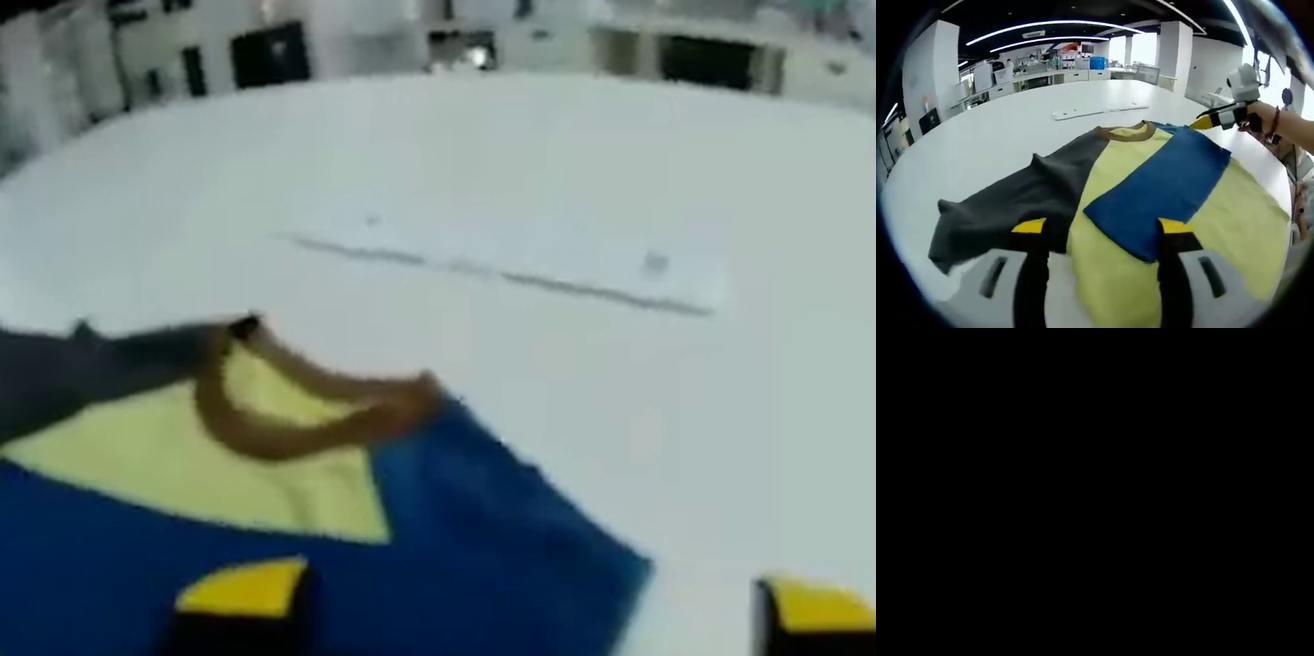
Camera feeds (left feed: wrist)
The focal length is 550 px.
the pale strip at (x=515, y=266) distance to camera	314 mm
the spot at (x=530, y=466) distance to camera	194 mm
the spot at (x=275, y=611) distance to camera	88 mm
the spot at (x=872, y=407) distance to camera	181 mm
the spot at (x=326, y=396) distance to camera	240 mm
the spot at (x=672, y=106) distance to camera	604 mm
